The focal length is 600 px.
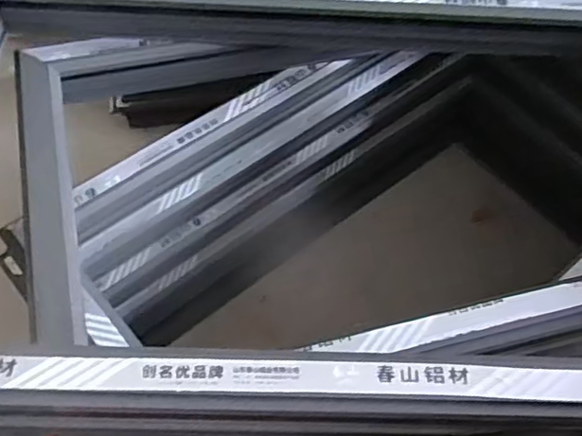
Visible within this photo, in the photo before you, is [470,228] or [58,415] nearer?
[58,415]

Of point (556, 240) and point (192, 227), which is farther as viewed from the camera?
point (556, 240)

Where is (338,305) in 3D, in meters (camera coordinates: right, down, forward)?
(0.093, 0.171, 1.146)

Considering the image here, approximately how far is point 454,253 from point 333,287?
9.45 inches

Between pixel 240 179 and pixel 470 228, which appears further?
pixel 470 228

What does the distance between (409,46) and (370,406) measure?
65.7 centimetres

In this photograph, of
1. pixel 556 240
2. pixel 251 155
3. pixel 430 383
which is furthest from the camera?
pixel 556 240

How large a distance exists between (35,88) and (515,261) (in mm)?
826

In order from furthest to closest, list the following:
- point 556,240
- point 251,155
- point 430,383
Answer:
point 556,240, point 251,155, point 430,383

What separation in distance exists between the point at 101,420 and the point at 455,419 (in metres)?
0.281

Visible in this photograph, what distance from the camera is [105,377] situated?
0.449 m

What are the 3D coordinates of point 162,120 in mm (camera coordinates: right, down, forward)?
(-264, -196, 1306)

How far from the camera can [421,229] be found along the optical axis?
1.158 meters

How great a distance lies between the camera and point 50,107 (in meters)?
0.712

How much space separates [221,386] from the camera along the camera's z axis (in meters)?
0.444

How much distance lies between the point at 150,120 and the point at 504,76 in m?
0.721

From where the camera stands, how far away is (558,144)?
115.2 centimetres

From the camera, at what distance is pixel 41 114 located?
0.703m

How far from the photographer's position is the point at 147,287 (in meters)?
0.891

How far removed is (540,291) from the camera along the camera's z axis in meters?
0.576

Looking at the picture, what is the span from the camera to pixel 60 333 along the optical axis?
1.810 feet

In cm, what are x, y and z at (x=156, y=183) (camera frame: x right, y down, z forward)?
(-16.9, -4.1, 79.0)

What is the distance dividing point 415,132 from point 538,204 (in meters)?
0.317
